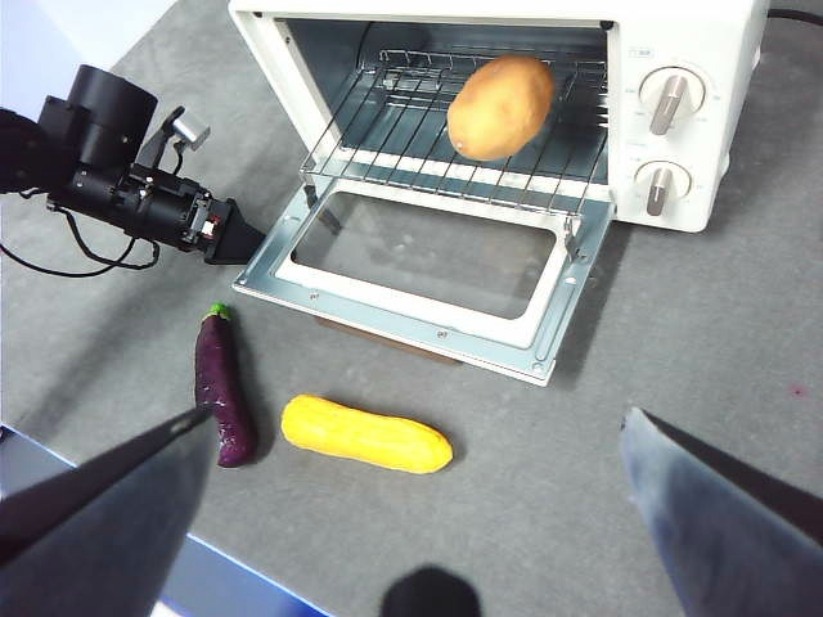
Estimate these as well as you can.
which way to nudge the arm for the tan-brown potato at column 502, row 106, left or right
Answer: Right.
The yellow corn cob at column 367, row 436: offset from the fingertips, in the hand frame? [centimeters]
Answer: Left 3.8 centimetres, then down 16.3 centimetres, then forward 23.6 centimetres.
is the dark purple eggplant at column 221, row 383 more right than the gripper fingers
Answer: No.
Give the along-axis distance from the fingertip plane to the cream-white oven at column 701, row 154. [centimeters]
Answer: 27.1 centimetres.
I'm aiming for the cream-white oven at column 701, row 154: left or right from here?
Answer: Right.
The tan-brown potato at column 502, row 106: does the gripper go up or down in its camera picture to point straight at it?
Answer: Up.
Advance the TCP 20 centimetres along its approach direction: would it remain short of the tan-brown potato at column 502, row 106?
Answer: Yes.
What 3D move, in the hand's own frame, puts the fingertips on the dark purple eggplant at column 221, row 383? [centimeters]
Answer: Left 16.0 centimetres, then down 15.5 centimetres, then forward 29.9 centimetres.
